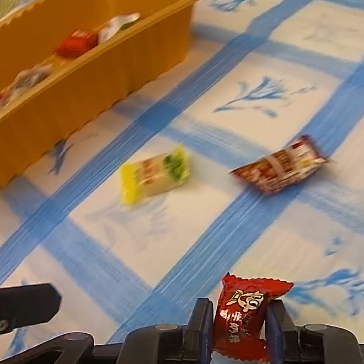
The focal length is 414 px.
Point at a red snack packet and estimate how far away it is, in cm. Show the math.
Location: (247, 316)
Endpoints: (241, 360), (258, 278)
Size in the image = sqrt((258 - 241)^2 + (360 - 278)^2) = 84 px
Physical size: about 3.0 cm
Depth = focal length * physical size / size in the image = 414 * 3.0 / 84 = 14.8 cm
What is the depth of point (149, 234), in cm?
23.4
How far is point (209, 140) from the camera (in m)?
0.272
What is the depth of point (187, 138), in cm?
27.7
